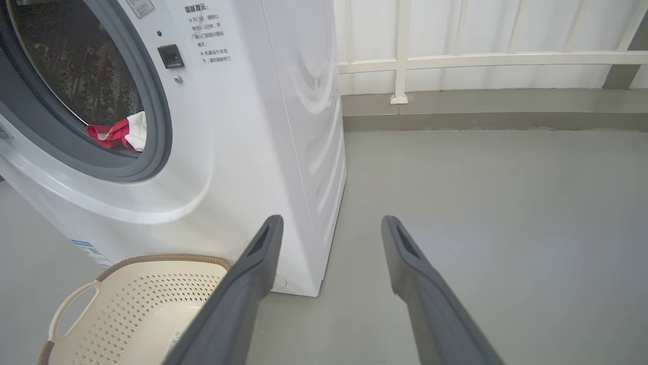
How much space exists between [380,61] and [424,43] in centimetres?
18.1

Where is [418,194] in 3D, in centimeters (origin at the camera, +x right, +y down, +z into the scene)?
(27.0, 3.6, 68.9)

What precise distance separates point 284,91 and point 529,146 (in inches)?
34.67

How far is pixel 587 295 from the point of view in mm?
419

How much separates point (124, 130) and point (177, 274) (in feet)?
0.922

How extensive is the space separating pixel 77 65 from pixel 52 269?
1.927 feet

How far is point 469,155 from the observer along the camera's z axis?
0.793m

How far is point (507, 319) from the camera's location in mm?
414

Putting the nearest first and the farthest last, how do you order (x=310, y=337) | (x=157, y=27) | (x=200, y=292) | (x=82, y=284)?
1. (x=157, y=27)
2. (x=310, y=337)
3. (x=200, y=292)
4. (x=82, y=284)

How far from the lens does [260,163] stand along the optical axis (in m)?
0.285

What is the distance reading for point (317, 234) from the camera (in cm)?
45.6

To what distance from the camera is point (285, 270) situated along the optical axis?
0.431 metres

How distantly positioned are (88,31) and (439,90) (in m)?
1.145

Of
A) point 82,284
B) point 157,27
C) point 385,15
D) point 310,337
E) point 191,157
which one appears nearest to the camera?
point 157,27

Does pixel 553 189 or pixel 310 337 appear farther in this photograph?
pixel 553 189

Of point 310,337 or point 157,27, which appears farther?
point 310,337

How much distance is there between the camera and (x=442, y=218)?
61.3 cm

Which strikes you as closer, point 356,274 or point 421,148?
point 356,274

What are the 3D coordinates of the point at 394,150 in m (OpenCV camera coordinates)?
(0.256, -0.110, 0.873)

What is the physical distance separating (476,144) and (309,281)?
0.743 m

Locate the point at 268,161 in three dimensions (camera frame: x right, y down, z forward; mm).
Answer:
(-61, -22, 282)

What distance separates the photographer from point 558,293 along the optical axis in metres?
0.433

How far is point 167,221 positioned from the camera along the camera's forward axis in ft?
1.329
